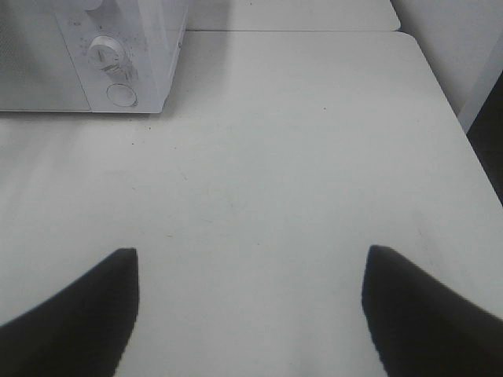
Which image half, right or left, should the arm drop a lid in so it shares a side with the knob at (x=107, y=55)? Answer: left
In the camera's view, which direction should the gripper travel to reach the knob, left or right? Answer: left
